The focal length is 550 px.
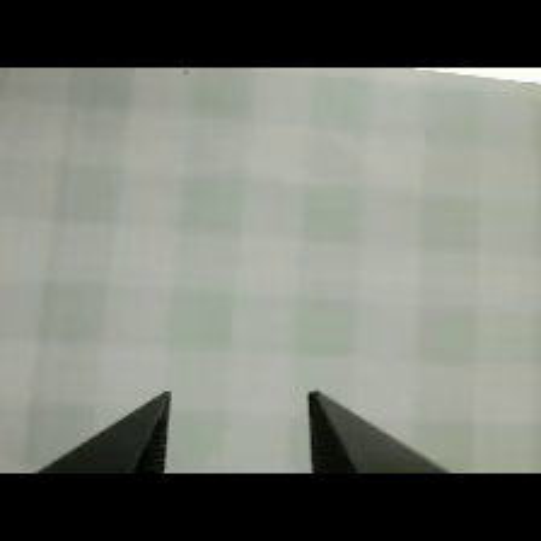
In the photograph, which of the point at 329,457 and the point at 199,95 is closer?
the point at 329,457

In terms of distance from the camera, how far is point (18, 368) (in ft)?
1.110

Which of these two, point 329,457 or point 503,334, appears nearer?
point 329,457

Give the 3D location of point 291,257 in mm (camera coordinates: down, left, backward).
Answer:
(-28, -36, -357)

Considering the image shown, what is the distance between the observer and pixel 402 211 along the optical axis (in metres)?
0.368

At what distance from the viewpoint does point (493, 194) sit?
0.375 m

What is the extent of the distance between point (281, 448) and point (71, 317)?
0.504 feet

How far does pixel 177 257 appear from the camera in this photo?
35.1 centimetres

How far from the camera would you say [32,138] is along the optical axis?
1.162ft

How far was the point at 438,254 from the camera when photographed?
36.7cm

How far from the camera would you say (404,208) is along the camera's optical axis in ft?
1.207

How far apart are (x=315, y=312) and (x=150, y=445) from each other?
0.211m

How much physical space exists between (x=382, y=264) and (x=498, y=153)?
114mm

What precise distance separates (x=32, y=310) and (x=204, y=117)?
0.545 feet

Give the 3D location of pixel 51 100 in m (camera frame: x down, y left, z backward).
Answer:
(-0.130, 0.118, -0.359)

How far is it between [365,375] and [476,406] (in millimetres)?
75

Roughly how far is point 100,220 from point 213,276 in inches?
3.14

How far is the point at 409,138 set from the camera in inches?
14.61

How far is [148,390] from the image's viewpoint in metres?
0.343

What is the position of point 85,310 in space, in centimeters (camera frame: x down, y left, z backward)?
(0.6, 9.3, -34.4)
